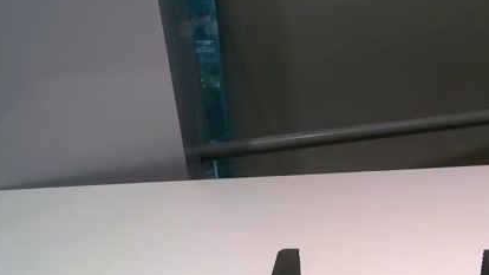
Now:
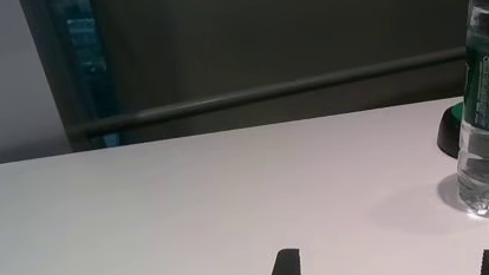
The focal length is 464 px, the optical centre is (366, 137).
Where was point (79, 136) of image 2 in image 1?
[195, 158]
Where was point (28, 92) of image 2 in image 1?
[157, 114]
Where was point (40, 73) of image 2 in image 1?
[170, 96]
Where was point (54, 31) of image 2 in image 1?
[186, 54]
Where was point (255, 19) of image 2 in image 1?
[370, 53]
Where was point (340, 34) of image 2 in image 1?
[455, 74]
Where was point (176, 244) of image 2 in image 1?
out of view
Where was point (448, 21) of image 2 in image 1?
out of view
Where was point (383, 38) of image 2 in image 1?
out of view
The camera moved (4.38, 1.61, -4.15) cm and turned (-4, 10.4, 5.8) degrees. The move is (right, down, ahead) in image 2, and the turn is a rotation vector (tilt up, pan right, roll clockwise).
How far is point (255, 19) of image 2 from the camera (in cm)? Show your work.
In image 1: (370, 53)
Lens distortion: small
Without the rotation = (370, 53) rotated by (4, -10.4, -5.8) degrees = (274, 22)
Parallax in x = 274 - 255 = 19 px
Pixels from centre = 274 - 366 = -92 px
Depth = (focal length * move right - pixels from centre * move ahead) / parallax = (464 * 4.38 - (-92) * (-4.15)) / 19 = (2032.32 - 381.8) / 19 = 1650.52 / 19 = 86.9 cm
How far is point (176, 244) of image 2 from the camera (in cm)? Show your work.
In image 1: out of view, so can't triangulate
Depth by eye ~ 31.9 cm
